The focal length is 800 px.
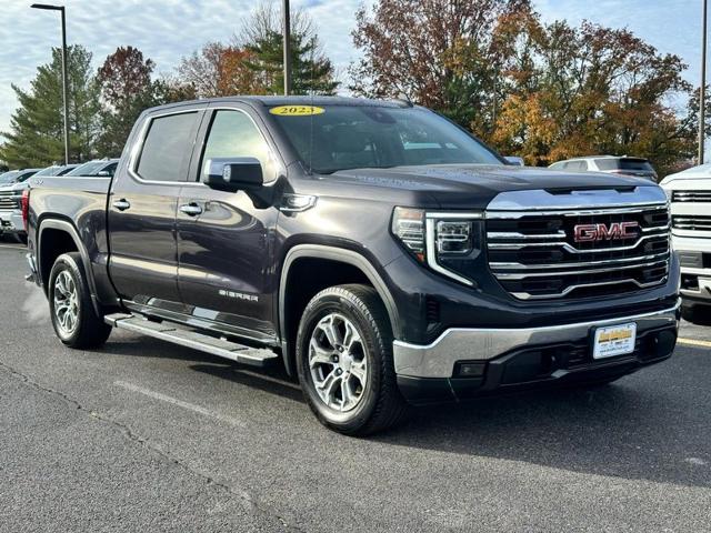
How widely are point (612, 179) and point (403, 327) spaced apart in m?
1.45

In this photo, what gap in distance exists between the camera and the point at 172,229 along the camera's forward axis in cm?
537

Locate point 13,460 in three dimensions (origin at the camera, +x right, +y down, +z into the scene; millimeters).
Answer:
(-1709, 970, 4000)

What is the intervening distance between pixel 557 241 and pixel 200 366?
3165 millimetres

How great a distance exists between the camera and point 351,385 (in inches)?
169

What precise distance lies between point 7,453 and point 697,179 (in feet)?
19.0

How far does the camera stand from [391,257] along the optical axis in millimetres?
3904

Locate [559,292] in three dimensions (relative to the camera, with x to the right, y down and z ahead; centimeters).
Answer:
(100, 13, 393)

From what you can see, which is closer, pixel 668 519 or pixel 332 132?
pixel 668 519

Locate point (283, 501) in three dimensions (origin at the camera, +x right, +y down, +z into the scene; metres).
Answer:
(-0.31, 1.01, 3.43)

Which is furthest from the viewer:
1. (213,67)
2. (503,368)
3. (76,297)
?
(213,67)

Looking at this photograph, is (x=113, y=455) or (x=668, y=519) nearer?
(x=668, y=519)

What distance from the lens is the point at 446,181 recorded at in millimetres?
4059

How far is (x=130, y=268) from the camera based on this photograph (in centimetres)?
589

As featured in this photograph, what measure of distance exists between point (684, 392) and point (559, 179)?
1917 millimetres

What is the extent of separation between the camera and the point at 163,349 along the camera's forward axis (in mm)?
6754

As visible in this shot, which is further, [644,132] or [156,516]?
[644,132]

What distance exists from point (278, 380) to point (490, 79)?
108 ft

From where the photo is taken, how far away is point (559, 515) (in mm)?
3252

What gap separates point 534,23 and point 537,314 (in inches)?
1221

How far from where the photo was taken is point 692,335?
6918 mm

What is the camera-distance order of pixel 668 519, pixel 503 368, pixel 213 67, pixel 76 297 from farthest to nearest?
pixel 213 67
pixel 76 297
pixel 503 368
pixel 668 519

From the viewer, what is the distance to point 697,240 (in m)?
6.79
